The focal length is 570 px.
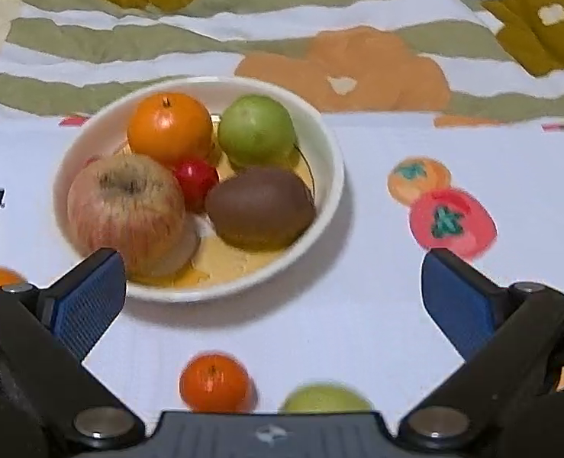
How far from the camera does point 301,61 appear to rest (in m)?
0.77

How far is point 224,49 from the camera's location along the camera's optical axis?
2.638 feet

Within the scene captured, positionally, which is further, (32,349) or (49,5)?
(49,5)

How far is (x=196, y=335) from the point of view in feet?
1.10

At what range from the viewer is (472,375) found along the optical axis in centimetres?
7.3

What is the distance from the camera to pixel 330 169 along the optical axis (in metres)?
0.38

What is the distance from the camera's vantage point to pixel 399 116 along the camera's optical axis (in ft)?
1.54

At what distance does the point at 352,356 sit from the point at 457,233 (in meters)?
0.11

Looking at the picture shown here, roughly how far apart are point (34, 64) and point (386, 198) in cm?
68.2

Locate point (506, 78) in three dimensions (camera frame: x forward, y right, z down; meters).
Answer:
(0.717, 0.309, -0.197)

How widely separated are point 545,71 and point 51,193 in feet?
2.21

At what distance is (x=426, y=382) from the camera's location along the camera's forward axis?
30.8cm

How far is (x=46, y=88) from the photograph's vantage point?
80.2 cm

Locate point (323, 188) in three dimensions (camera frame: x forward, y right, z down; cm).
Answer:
(37.7, 2.7, -2.6)

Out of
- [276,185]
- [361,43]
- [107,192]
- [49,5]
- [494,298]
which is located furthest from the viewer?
[49,5]

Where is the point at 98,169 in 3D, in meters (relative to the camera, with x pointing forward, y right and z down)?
(0.326, -0.109, -0.033)

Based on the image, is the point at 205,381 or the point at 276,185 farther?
the point at 276,185

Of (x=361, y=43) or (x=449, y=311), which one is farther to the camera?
(x=361, y=43)

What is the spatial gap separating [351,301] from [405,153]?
134 mm

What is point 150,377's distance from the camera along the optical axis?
31.8cm

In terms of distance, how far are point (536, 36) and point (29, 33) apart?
2.718 ft

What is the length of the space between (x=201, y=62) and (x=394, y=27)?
0.29m

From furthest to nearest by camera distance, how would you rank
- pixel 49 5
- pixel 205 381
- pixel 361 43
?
1. pixel 49 5
2. pixel 361 43
3. pixel 205 381
